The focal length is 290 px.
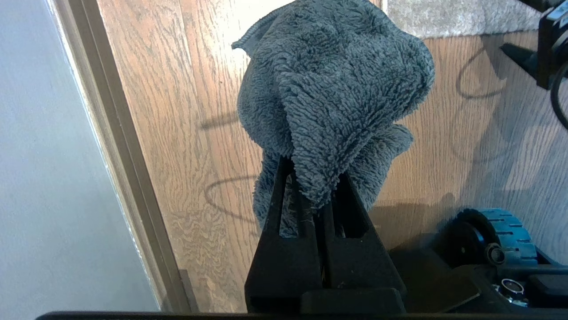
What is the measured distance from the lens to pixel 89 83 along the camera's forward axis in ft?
1.284

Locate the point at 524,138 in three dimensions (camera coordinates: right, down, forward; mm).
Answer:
(403, -44, 481)

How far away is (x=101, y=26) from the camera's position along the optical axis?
413 mm

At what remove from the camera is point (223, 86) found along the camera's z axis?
1.498ft

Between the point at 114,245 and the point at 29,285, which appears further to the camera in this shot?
the point at 114,245

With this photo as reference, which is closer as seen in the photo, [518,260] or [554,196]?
[518,260]

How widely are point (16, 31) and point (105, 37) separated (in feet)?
0.414

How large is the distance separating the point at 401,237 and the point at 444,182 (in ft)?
0.446

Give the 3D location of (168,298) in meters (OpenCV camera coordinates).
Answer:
(-0.236, 0.272, 0.582)

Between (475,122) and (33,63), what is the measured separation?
2.035 ft

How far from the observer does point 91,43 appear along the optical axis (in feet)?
1.292

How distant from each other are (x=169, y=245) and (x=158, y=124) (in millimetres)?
252

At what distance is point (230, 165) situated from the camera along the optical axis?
1.677ft

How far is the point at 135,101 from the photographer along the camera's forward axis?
465mm

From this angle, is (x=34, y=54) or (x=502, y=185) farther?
(x=502, y=185)

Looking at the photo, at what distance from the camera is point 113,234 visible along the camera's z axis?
17.41 inches

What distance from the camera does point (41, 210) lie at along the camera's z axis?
0.330 meters

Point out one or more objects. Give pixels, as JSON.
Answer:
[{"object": "cloth", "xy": [333, 88]}]
